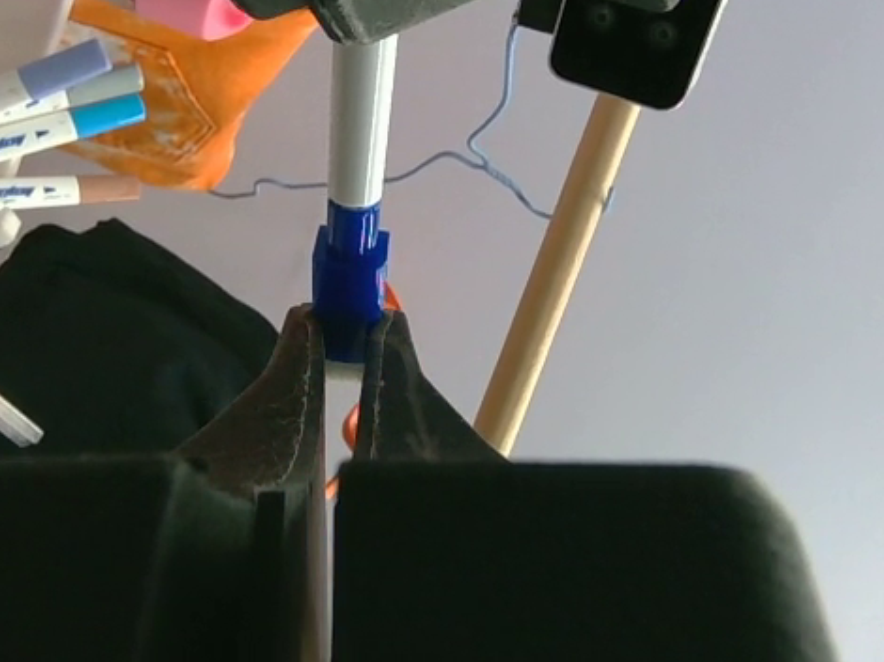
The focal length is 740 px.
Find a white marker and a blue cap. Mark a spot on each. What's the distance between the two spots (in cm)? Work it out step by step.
White marker: pixel (17, 140), depth ≈ 29.4 cm
Blue cap: pixel (123, 111), depth ≈ 31.6 cm
Gap across the image ≈ 3.8 cm
Depth gap = 31.6 − 29.4 = 2.2 cm
Total distance = √(gap across the image² + depth gap²) = √(3.8² + 2.2²) = 4.4 cm
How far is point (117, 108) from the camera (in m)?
0.313
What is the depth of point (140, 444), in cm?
36.5
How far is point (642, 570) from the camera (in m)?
0.030
